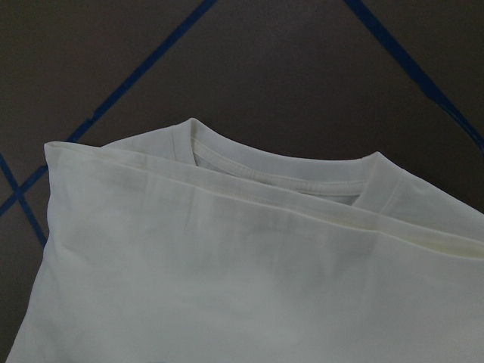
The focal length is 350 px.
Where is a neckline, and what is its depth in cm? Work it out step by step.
Position in the image: (370, 178)
Edge pixels: (173, 138), (397, 186)
Span in pixels = sqrt((397 - 173)^2 + (186 - 138)^2) = 229 px
True span: about 20.1 cm
Depth = focal length * true span / span in pixels = 350 * 20.1 / 229 = 30.7 cm
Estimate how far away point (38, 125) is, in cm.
39.3
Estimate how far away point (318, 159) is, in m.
0.294
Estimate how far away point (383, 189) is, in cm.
27.7
